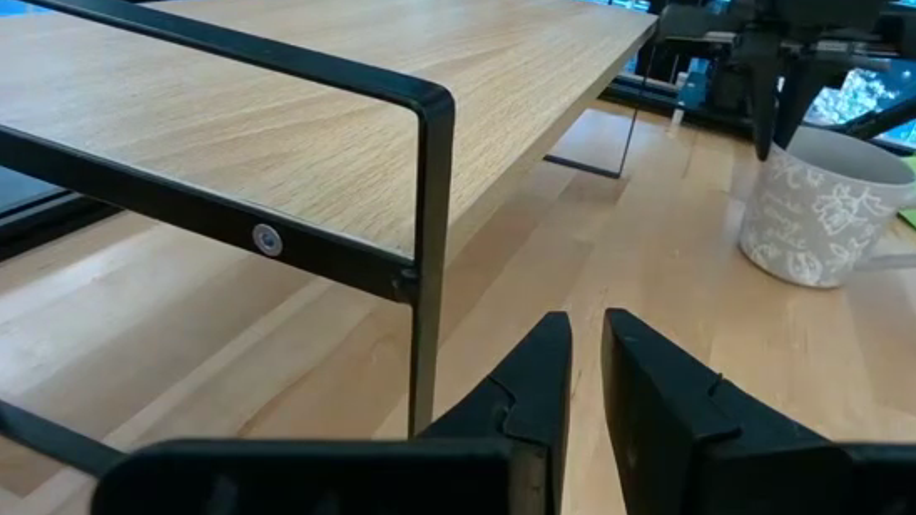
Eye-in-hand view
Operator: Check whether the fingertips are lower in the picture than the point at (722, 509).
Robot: no
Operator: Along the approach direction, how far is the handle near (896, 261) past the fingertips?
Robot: around 11.9 inches
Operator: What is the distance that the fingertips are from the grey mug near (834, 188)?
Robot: around 13.1 inches
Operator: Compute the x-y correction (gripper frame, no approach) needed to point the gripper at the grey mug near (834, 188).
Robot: right by 7.7 inches; down by 1.4 inches
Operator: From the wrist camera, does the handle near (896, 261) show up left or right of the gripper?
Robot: right
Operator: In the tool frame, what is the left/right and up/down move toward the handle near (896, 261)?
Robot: right by 10.9 inches; down by 4.1 inches
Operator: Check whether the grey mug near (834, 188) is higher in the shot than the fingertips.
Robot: yes
